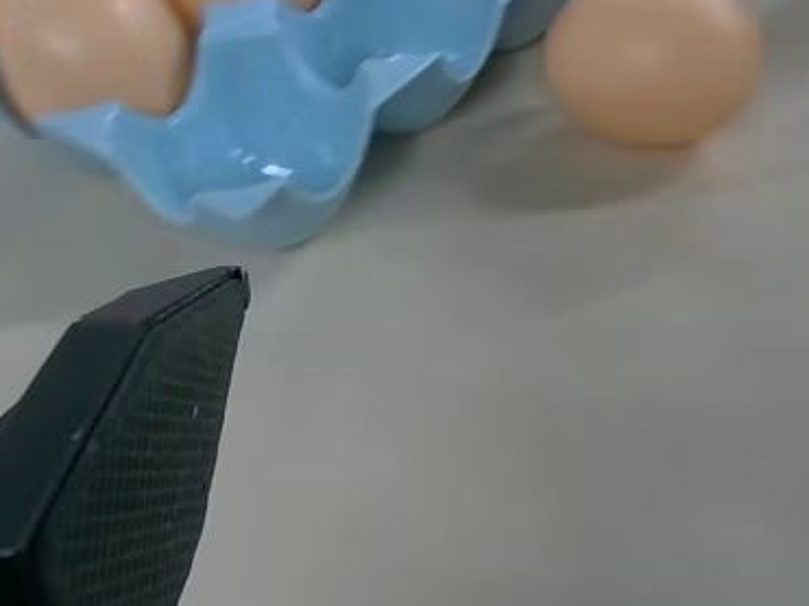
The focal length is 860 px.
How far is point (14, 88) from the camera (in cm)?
18.8
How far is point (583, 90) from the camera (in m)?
0.19
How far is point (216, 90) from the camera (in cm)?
19.0
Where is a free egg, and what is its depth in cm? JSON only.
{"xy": [650, 57], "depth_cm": 18.6}
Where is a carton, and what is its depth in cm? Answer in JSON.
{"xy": [295, 136], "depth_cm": 19.3}
